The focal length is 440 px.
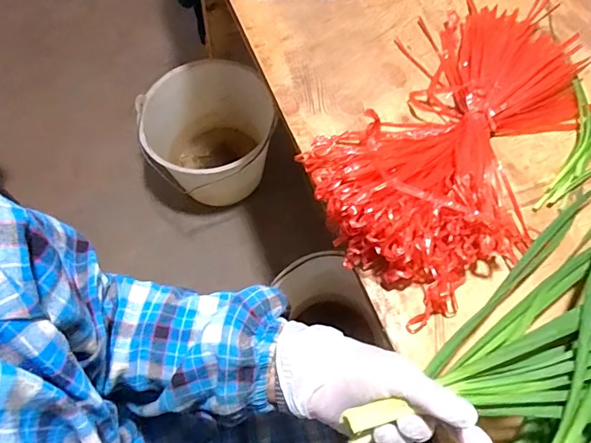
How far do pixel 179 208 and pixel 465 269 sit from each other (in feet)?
2.668

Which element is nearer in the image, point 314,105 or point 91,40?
point 314,105

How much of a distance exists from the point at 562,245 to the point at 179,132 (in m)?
0.872

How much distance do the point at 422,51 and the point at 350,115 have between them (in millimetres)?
137

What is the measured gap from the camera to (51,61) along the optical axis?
1.437m

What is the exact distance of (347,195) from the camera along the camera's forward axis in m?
0.409

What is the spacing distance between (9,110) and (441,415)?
58.22 inches

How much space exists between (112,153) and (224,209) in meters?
0.407

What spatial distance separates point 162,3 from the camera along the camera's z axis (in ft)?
4.519

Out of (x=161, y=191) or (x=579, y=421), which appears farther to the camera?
(x=161, y=191)

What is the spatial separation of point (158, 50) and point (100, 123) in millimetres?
313

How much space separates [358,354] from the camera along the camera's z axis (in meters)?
0.335

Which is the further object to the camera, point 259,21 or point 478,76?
point 259,21

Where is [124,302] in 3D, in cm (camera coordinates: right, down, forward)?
(-13.7, 6.5, 34.2)

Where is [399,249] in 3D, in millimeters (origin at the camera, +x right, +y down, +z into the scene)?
(88, 24, 393)

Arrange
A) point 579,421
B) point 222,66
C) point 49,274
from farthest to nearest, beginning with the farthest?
1. point 222,66
2. point 579,421
3. point 49,274

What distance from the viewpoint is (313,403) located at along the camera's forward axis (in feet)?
1.056

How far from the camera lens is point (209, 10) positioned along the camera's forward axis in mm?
970

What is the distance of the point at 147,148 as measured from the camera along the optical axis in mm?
904

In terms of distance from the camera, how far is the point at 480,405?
0.329 metres

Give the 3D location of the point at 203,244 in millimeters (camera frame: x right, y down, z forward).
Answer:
(-237, 57, 1098)

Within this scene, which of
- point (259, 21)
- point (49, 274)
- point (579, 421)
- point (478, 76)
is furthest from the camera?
point (259, 21)

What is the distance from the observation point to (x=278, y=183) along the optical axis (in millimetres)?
1060
